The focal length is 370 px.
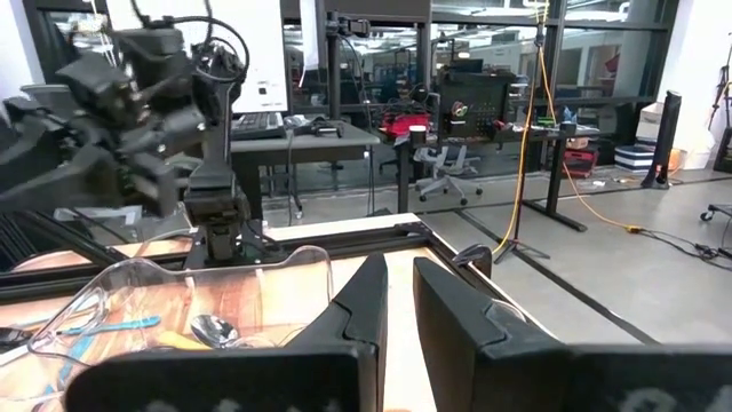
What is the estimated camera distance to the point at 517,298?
2.085 m

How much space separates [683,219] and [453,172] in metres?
1.977

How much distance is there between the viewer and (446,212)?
3.349 metres

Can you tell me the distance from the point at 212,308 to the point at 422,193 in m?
3.068

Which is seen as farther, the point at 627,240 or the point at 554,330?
the point at 627,240

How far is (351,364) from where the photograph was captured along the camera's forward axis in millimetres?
34

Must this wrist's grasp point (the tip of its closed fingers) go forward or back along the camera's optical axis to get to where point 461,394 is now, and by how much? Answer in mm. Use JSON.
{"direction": "back", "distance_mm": 41}

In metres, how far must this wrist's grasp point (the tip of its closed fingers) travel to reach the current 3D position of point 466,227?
3.017

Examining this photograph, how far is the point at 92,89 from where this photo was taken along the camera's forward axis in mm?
316

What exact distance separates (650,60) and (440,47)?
9.357 ft

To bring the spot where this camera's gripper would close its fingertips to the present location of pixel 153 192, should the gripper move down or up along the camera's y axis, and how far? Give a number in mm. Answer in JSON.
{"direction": "up", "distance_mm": 30}

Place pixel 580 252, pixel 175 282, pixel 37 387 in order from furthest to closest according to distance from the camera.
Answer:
1. pixel 580 252
2. pixel 175 282
3. pixel 37 387

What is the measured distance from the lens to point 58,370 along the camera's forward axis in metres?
0.415

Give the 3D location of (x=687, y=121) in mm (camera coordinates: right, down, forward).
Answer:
(3679, -977, 4276)

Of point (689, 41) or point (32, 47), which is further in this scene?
point (689, 41)

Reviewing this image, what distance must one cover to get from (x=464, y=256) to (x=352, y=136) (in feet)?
2.030

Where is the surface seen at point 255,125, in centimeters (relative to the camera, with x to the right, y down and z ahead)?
(-37.1, -25.3, 116.4)

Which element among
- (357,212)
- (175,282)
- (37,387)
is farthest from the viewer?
(357,212)

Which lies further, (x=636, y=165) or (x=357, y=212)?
(x=636, y=165)

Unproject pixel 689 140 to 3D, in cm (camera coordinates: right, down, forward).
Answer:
(373.5, -77.2, 432.5)

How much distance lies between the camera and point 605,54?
169.40 inches

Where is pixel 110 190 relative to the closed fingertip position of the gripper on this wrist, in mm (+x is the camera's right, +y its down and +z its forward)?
(-252, -32, 227)

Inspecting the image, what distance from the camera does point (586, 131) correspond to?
113.41 inches

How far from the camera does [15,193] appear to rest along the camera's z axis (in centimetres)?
28.7

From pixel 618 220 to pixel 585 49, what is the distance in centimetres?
223.7

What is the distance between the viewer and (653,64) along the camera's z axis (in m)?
4.447

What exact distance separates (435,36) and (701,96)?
10.655 feet
